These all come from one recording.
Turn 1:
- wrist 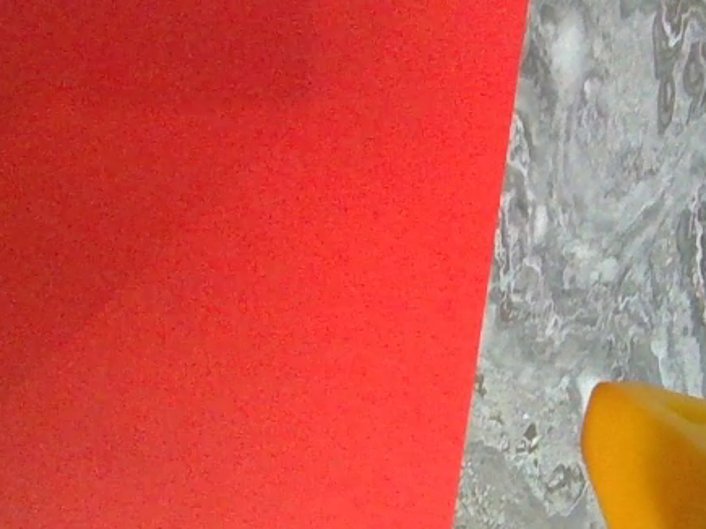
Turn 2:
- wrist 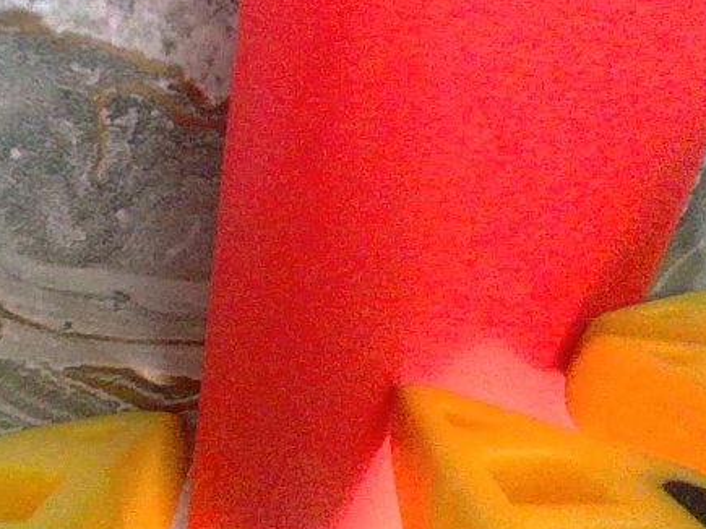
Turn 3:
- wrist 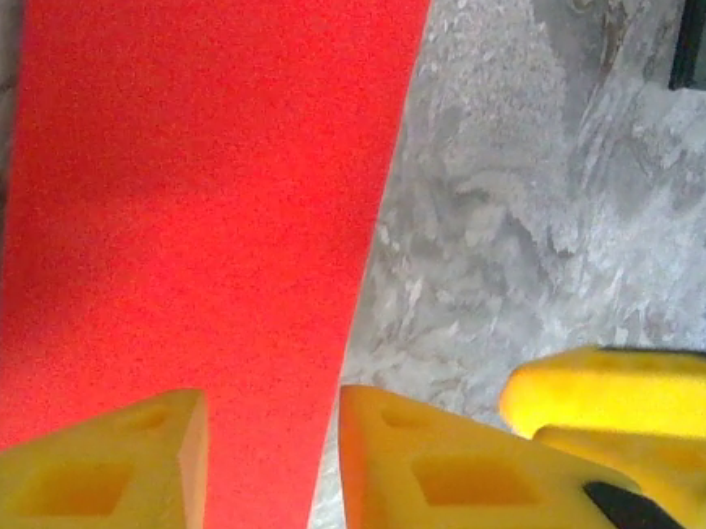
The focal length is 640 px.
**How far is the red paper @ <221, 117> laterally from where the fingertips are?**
Left: 9 mm.

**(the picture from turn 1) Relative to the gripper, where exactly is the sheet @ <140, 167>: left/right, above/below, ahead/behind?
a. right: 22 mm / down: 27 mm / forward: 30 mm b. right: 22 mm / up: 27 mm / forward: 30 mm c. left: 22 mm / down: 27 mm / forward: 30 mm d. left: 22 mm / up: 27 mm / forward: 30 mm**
d.

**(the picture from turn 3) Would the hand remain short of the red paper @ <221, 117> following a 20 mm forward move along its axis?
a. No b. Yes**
b.

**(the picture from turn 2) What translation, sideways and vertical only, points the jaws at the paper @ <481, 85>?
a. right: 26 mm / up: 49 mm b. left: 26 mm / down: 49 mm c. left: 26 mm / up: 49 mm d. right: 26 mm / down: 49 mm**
a.

